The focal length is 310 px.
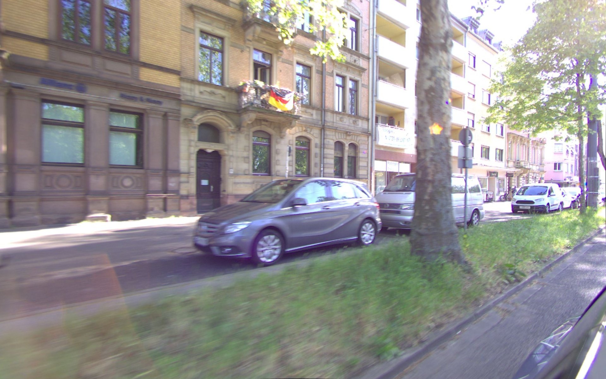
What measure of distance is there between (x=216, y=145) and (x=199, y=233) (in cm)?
840

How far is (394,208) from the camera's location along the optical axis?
8.91 m

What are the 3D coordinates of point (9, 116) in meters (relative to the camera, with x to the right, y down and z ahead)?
(-8.67, -2.02, 9.40)

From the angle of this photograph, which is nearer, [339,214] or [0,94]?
[339,214]

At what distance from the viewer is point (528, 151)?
1602 inches

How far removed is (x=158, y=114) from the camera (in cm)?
1197

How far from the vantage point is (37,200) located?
9761 millimetres

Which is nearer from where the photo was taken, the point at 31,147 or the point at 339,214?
the point at 339,214

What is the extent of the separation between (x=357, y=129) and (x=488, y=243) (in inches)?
501

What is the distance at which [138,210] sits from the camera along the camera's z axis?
11.7 metres

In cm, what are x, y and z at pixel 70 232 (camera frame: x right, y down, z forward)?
(-625, 122, 859)

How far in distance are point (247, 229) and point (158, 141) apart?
8.47 metres

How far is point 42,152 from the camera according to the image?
1020cm

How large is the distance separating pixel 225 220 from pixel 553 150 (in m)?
66.4

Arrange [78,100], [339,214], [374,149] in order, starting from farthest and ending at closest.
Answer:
[374,149] > [78,100] > [339,214]

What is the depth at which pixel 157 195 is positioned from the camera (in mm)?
11886

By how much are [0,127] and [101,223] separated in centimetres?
375

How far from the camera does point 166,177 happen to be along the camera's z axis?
12.3 m

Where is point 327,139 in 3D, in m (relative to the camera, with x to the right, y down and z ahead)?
(1.56, -2.47, 17.39)

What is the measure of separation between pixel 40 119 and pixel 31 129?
440 mm

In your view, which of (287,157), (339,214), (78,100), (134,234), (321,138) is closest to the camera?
(339,214)

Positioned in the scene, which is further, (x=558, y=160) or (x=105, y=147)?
(x=558, y=160)

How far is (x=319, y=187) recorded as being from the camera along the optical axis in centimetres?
671
